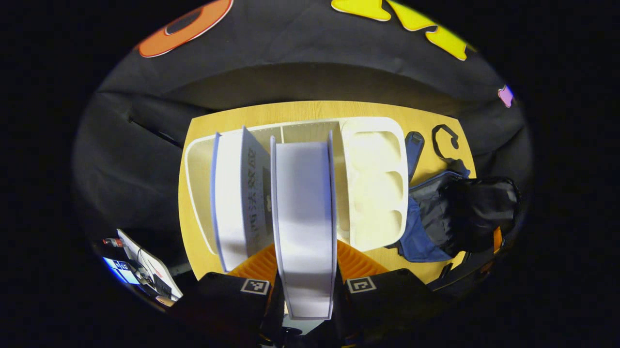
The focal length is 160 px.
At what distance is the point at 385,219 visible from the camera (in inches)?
8.12

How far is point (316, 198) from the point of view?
9.9 centimetres

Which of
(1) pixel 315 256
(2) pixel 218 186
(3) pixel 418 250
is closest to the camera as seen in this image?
(1) pixel 315 256

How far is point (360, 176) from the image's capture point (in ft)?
0.633

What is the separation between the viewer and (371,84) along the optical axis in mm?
302

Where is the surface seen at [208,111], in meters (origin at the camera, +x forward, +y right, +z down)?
(0.383, -0.336, -0.240)

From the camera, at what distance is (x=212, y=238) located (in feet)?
0.686

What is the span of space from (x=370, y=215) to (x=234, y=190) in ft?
0.593

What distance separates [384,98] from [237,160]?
450 mm

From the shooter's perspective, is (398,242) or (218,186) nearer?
(218,186)

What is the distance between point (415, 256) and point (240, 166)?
0.481 metres

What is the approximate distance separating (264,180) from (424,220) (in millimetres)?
401

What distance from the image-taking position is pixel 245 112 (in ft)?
1.284

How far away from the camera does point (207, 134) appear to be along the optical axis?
375mm

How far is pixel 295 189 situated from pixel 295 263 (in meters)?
0.061

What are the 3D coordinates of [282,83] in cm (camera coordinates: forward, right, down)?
(30.7, -6.7, -25.5)

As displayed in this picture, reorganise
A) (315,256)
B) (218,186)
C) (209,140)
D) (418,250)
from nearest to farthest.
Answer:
(315,256)
(218,186)
(209,140)
(418,250)

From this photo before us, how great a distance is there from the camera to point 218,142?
0.134m

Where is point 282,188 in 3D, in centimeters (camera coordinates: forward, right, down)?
(10.0, -1.8, 0.9)

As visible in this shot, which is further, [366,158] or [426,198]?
[426,198]

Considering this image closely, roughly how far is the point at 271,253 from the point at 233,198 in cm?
6.3

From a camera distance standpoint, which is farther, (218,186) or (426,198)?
(426,198)

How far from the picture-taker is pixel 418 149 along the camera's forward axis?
36.0cm
